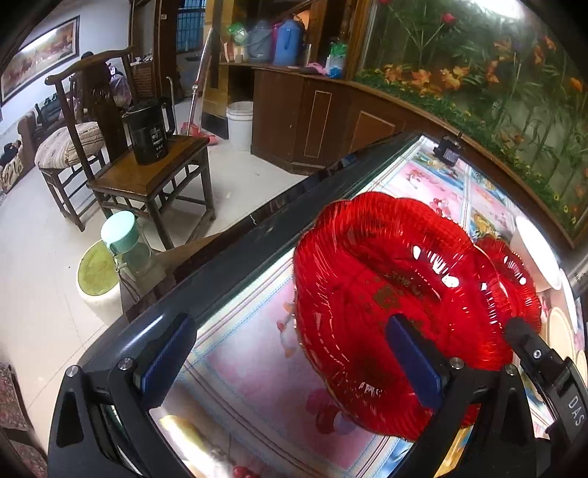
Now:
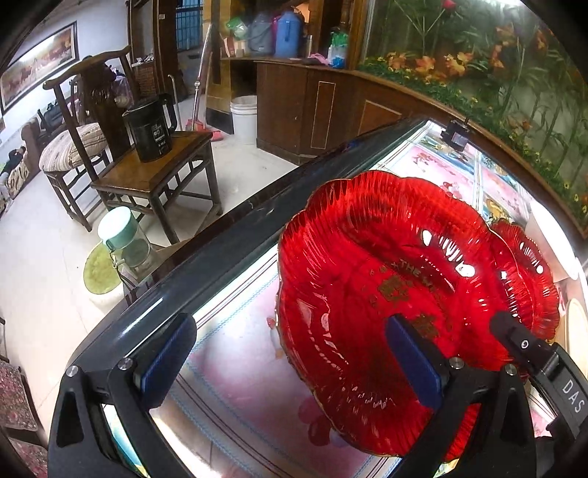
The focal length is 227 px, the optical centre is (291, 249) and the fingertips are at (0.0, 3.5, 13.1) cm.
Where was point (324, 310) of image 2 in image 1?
[328, 316]
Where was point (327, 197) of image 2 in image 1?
[331, 216]
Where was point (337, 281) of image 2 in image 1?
[337, 290]
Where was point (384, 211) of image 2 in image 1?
[379, 228]
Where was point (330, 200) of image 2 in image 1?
[334, 219]
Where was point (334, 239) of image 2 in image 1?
[336, 253]
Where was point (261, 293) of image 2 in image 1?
[270, 301]
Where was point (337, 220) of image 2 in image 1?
[339, 237]
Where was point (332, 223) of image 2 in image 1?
[334, 239]
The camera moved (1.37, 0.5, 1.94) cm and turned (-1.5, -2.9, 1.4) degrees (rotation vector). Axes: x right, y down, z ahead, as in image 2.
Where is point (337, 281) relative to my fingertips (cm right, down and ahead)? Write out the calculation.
In image 1: (337, 290)
Lens distortion: small
With the camera's turn undone = (337, 290) rotated by (1.5, 2.9, -1.4) degrees = (350, 283)
Parallax in x = 350 - 337 = 13 px
Pixels from centre = 350 - 291 = 59 px
Depth = (focal length * move right - pixels from centre * move ahead) / parallax = (227 * 1.37 - 59 * 1.94) / 13 = (310.99 - 114.46) / 13 = 196.53 / 13 = 15.1 cm
Right of the camera = (x - centre x) * depth / focal length = (337 - 291) * 15.1 / 227 = 3.1 cm
Down from the camera = (y - centre y) * depth / focal length = (281 - 249) * 15.1 / 227 = 2.1 cm
Offset = (right, down, depth) - fingertips = (3.1, 2.1, 15.1) - (0.0, 3.5, 13.1) = (3.1, -1.4, 2.0) cm
If I closed now, would that point be between the fingertips? no
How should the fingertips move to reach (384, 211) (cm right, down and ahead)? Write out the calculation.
In image 1: (379, 228)
Lens distortion: small
With the camera's turn undone = (379, 228) rotated by (1.5, 2.9, -1.4) degrees = (392, 219)
Parallax in x = 392 - 384 = 8 px, too small to triangulate
Estimated depth: about 18.4 cm
Right of the camera: about 8.1 cm
Down from the camera: about -3.3 cm
Offset = (right, down, depth) - fingertips = (8.1, -3.3, 18.4) - (0.0, 3.5, 13.1) = (8.1, -6.8, 5.3) cm
If I closed now, would that point be between the fingertips? no
